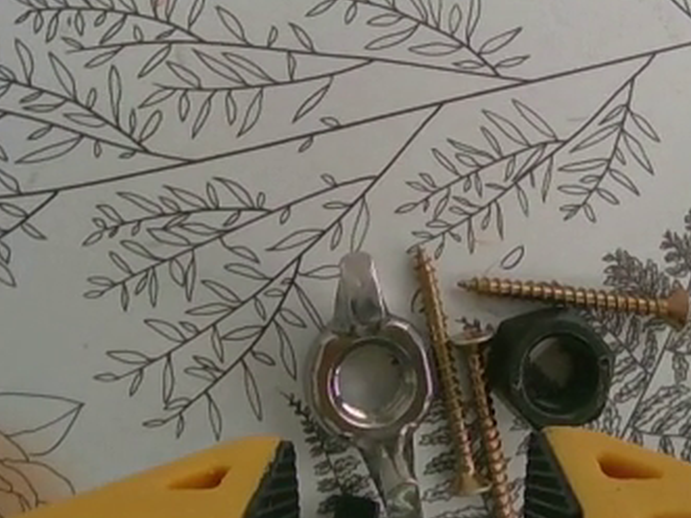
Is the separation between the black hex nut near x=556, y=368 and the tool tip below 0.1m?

Yes

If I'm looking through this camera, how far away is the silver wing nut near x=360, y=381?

0.130m

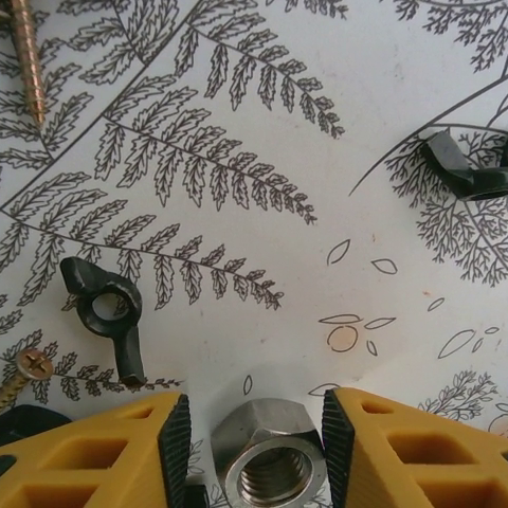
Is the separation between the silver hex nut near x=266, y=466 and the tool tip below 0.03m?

Yes

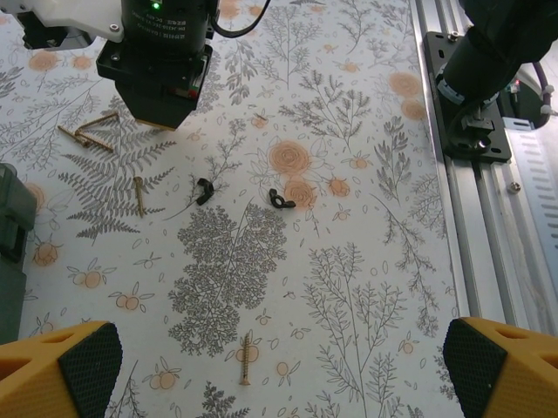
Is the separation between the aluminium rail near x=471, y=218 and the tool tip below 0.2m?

No

